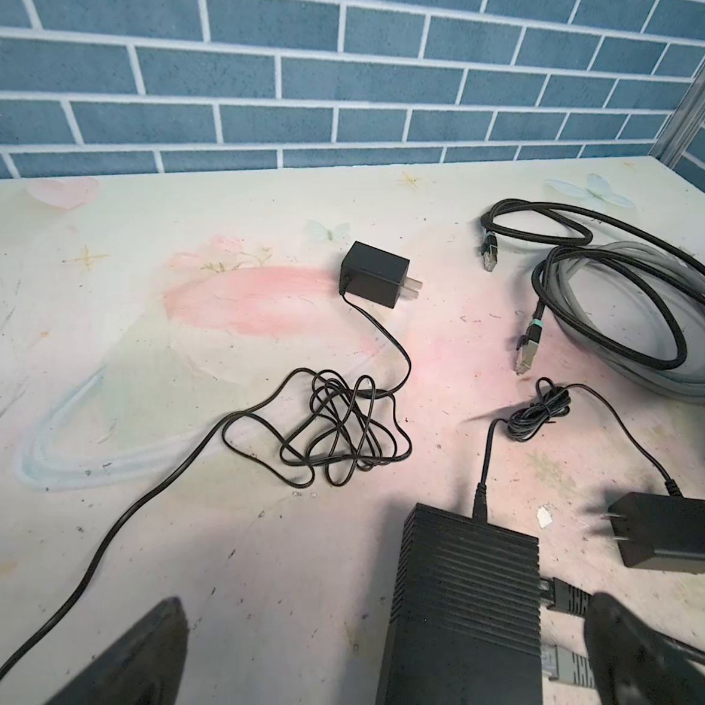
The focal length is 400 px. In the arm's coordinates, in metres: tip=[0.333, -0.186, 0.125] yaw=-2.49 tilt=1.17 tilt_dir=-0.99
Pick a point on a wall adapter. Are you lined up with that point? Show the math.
Wall adapter: at (667, 529)
Going straight down, the gripper lands at: (332, 677)
Error right in the image: about 0.181 m
Error up in the image: about 0.062 m
Image right, in the arm's axes = (cos(yaw), sin(yaw)) = (cos(-2.49), sin(-2.49)) = (-0.795, -0.606)
Image up, in the arm's axes = (-sin(yaw), cos(yaw)) = (0.606, -0.795)
Move = error right * image right + error up * image up = 0.181 * (-0.795, -0.606) + 0.062 * (0.606, -0.795) = (-0.106, -0.159) m
Target = tip + move = (0.333, -0.186) + (-0.106, -0.159) = (0.227, -0.345) m
Distance to move = sqrt((-0.106)^2 + (-0.159)^2) = 0.191 m
Lined up (within 0.02 m)? 0.191 >= 0.02, so no
